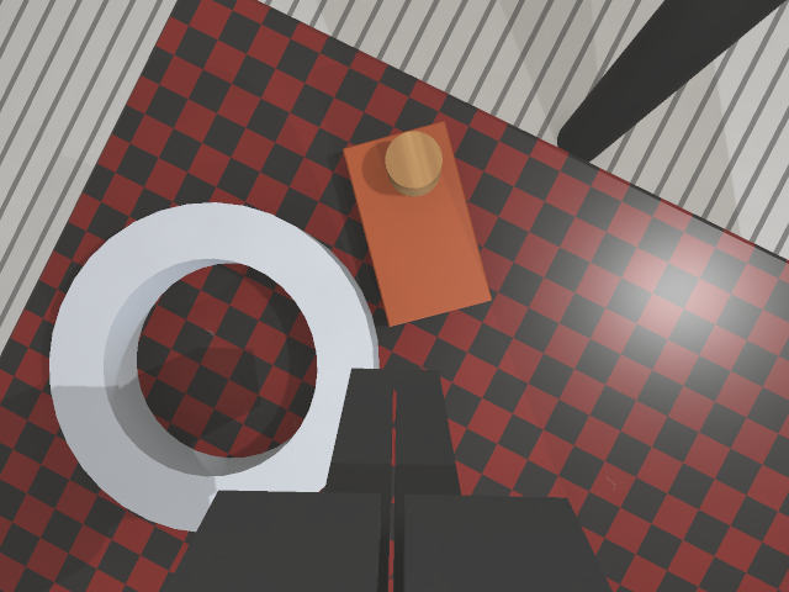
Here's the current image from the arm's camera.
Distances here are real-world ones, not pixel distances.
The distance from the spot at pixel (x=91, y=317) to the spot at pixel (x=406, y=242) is 114 mm.
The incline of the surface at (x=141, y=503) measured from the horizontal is 0°.
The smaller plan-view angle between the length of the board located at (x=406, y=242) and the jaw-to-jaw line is 74°.
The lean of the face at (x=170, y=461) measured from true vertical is 1°.
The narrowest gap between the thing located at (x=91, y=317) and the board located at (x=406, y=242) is 6 mm.
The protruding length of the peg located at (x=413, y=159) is 16 mm.
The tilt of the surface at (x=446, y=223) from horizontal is 0°.
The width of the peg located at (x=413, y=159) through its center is 19 mm.
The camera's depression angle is 87°.
